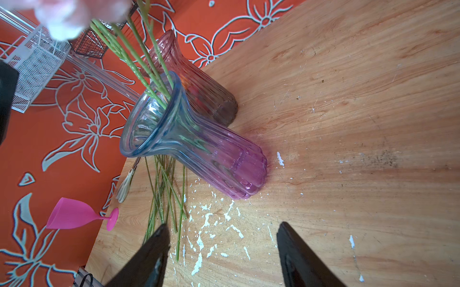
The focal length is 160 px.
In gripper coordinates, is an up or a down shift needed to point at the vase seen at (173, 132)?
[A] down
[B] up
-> [B]
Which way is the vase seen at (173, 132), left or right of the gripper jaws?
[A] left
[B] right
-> [A]
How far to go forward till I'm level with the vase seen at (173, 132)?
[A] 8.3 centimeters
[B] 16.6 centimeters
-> [A]
